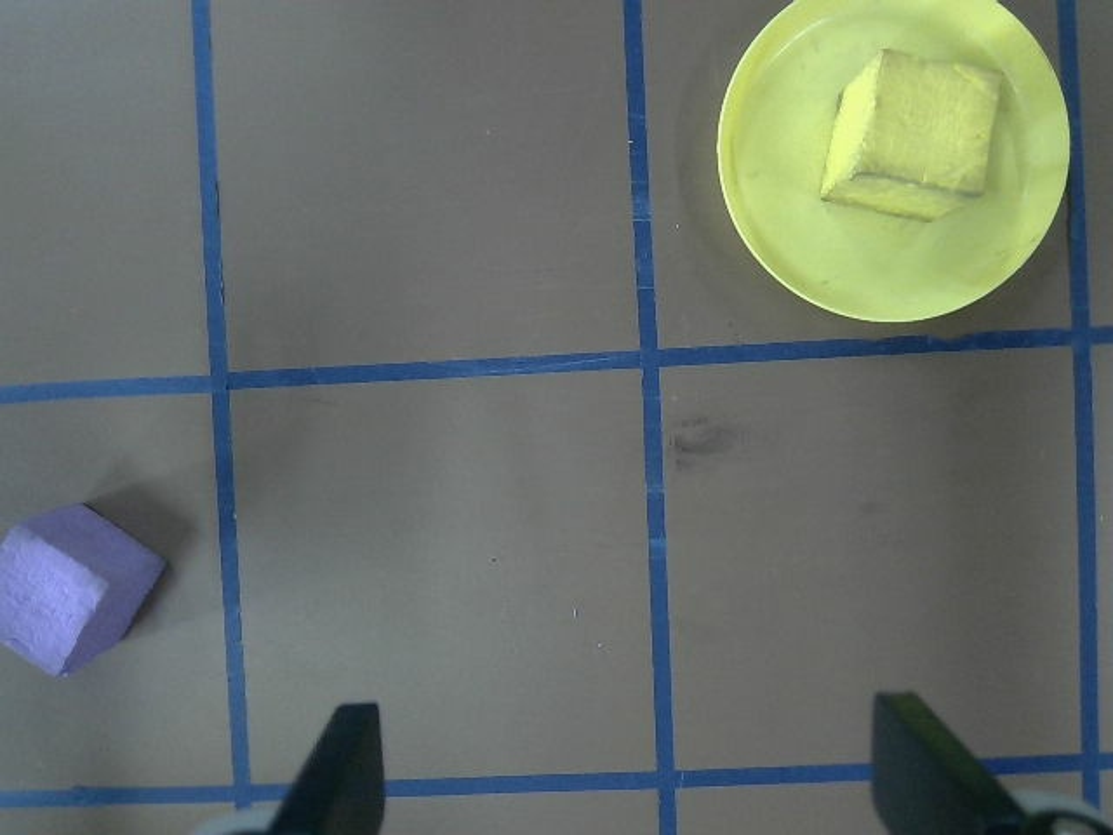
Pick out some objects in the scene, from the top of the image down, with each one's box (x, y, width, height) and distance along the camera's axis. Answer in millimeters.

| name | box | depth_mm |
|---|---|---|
| yellow plate | [718, 0, 352, 322] | 433 |
| yellow block | [821, 49, 181, 172] | 377 |
| purple block | [0, 504, 165, 171] | 402 |

